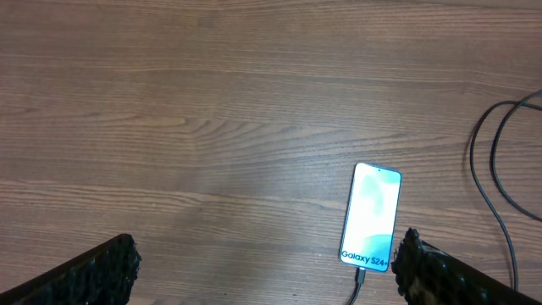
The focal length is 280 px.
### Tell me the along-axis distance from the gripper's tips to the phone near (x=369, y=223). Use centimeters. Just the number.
26.7

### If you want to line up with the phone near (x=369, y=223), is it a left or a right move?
right

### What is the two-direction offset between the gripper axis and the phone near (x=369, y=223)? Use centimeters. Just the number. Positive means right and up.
(15.3, -21.5)

